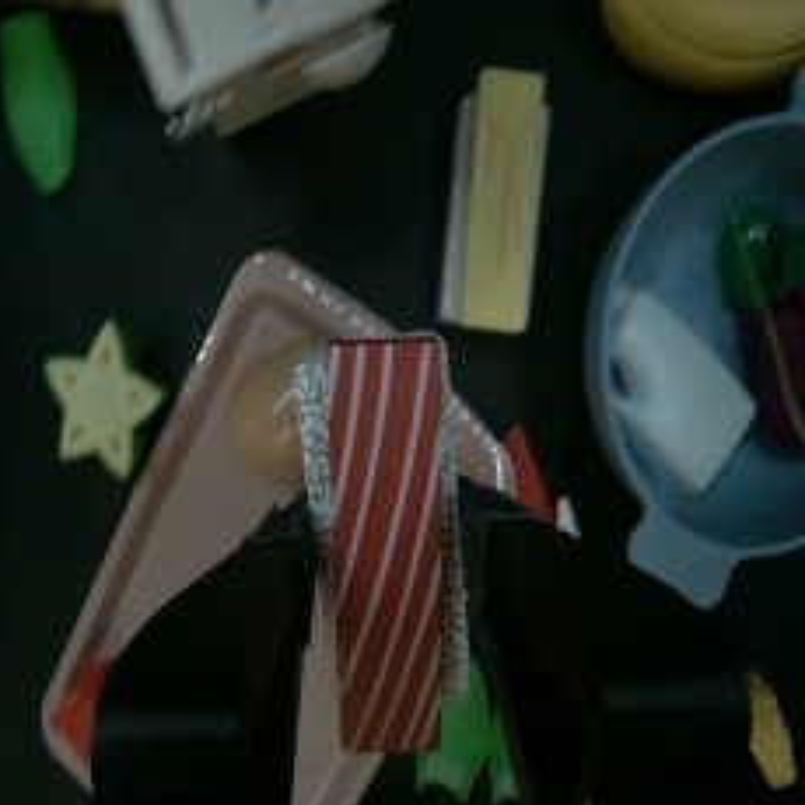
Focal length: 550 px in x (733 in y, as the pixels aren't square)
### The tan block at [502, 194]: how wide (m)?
Roughly 0.036 m.

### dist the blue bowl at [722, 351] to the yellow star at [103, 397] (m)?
Roughly 0.273 m.

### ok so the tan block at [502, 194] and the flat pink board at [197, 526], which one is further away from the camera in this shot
The flat pink board.

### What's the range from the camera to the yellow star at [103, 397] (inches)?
Roughly 9.4 in.

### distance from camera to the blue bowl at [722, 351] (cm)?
Roughly 24.1 cm.

